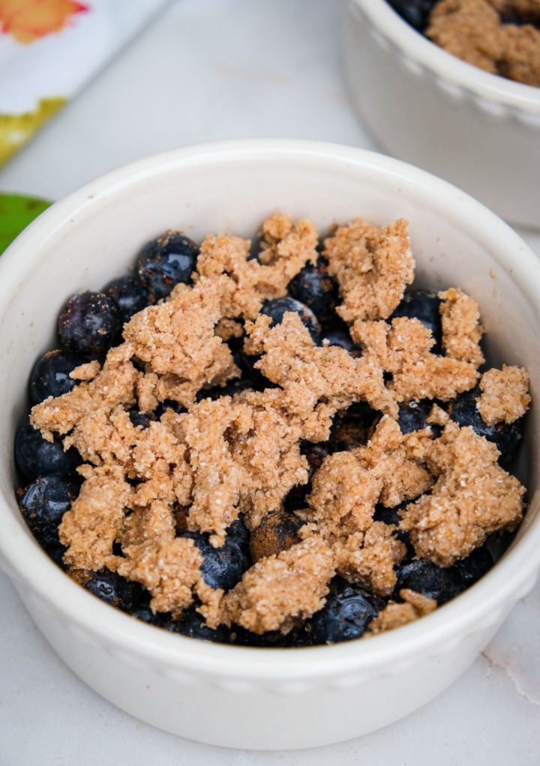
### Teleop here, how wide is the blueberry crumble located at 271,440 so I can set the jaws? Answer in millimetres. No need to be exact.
107

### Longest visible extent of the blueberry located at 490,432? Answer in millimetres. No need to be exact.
17

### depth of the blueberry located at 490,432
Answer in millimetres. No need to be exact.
278

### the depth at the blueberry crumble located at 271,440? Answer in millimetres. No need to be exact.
270

